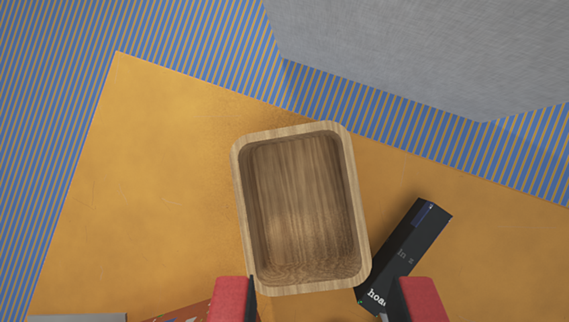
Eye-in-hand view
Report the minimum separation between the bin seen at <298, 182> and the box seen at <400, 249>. 0.016 metres
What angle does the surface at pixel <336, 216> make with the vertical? 90°
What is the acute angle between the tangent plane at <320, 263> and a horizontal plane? 90°
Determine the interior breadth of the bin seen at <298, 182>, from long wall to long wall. 0.089 metres
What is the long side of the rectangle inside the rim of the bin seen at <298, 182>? 0.123 metres
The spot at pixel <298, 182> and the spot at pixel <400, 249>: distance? 0.114 metres
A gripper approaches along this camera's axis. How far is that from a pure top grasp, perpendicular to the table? 6°
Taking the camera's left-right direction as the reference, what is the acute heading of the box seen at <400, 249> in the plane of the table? 54°
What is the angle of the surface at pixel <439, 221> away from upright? 90°
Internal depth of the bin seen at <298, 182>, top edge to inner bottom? 0.061 metres
